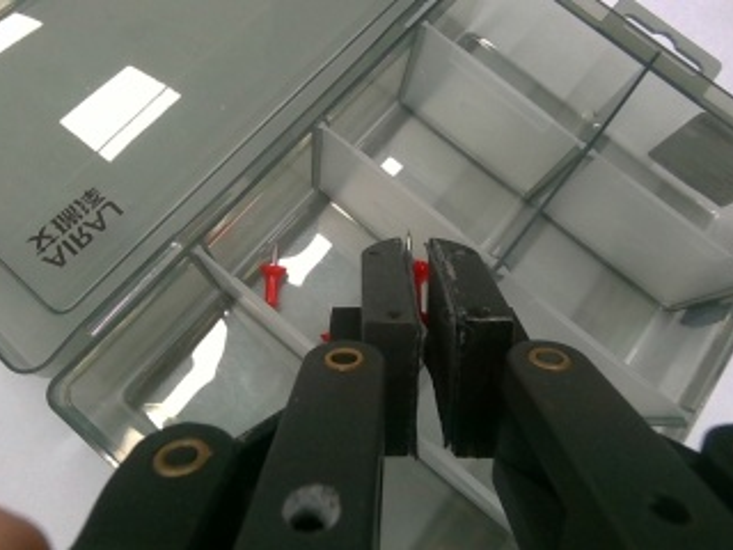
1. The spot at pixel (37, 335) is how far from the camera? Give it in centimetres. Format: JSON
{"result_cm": 15.6}
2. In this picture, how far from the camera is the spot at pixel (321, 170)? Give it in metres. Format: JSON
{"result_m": 0.161}
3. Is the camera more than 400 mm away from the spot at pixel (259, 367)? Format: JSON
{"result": false}
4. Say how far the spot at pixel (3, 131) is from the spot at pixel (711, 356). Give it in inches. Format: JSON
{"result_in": 9.4}
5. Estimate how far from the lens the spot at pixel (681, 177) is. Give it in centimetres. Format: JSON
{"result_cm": 19.1}
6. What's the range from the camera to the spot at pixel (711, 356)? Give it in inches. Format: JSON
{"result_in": 5.5}
